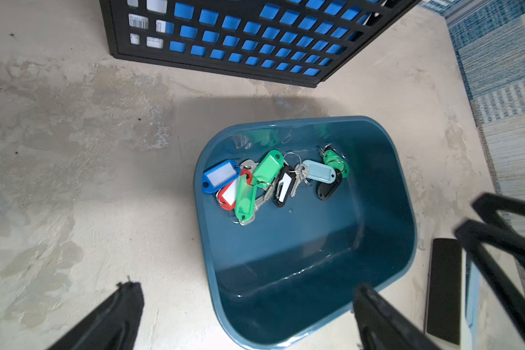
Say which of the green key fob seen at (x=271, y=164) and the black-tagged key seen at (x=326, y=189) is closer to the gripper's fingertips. The green key fob.
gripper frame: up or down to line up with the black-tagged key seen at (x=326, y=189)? Down.
